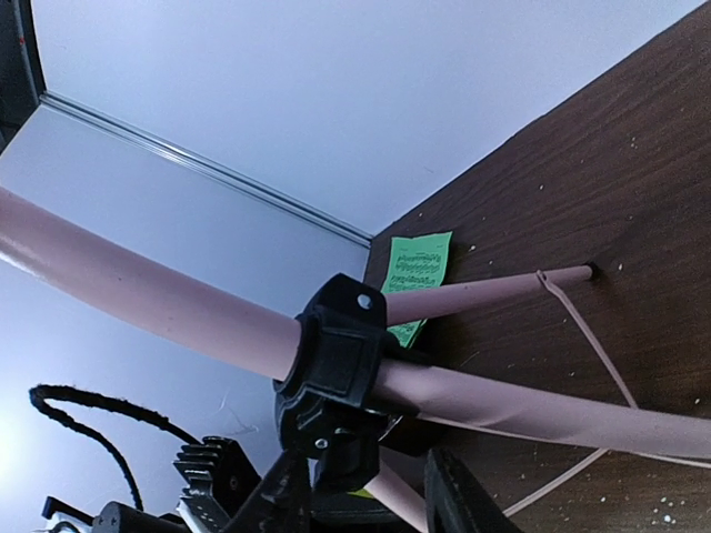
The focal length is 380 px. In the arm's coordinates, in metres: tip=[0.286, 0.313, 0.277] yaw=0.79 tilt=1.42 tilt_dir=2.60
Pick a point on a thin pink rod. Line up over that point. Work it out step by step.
Thin pink rod: pixel (169, 304)
Going straight down, the gripper lands at: (366, 465)
Gap right in the picture ≈ 0.007 m, after correcting for the viewing angle (in raw pixels, the point is left of the landing spot)
Gap up in the picture ≈ 0.024 m
Picture right, in the arm's axes = (cos(yaw), sin(yaw)) = (cos(0.79), sin(0.79)) = (0.704, 0.710)
Picture up, in the arm's axes = (-sin(yaw), cos(yaw)) = (-0.710, 0.704)
Move = gap right × picture right + gap up × picture up = 0.007 × (0.704, 0.710) + 0.024 × (-0.710, 0.704) = (-0.012, 0.022) m
Goal = tip + move = (0.286, 0.313) + (-0.012, 0.022) = (0.274, 0.335) m
Distance to move = √((-0.012)² + 0.022²) = 0.025 m
Already lined up (within 0.02 m)? 0.025 ≥ 0.02, so no
